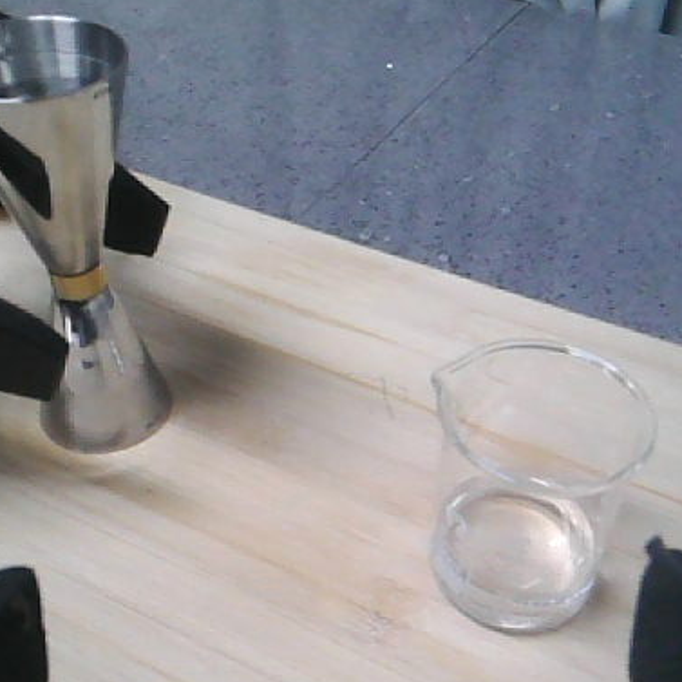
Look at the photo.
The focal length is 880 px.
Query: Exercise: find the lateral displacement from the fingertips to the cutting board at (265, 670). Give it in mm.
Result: left: 20 mm
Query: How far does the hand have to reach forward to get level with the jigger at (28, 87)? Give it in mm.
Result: about 125 mm
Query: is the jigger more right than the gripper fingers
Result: no
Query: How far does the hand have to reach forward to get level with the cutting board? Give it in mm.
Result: about 80 mm
